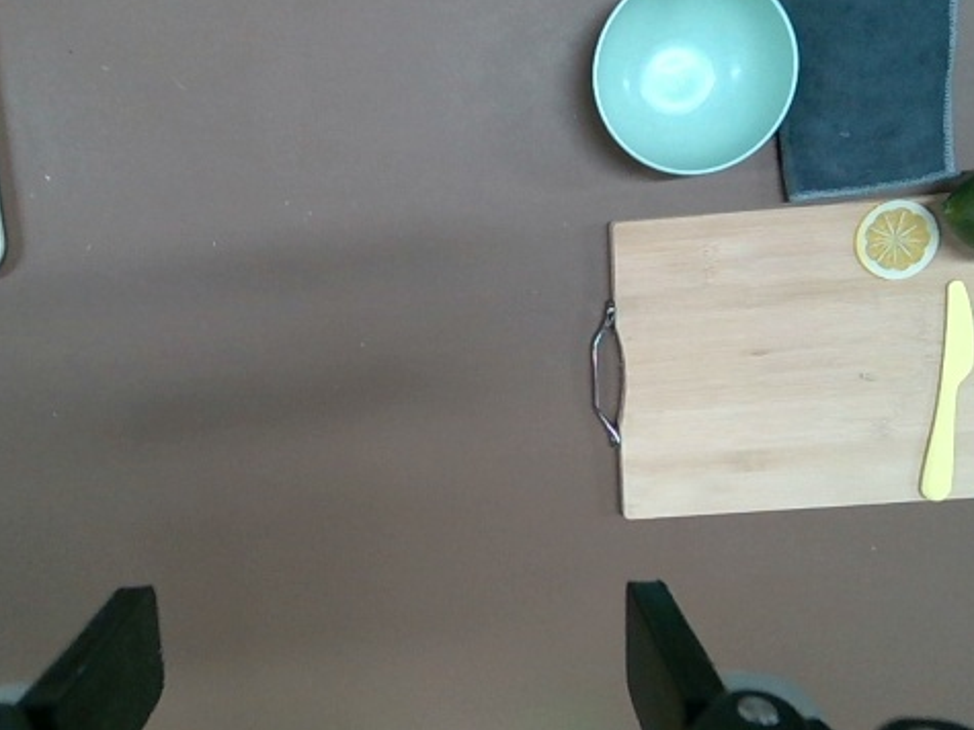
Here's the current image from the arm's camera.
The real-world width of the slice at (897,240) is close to 6 cm.
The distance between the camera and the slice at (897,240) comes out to 57 cm.
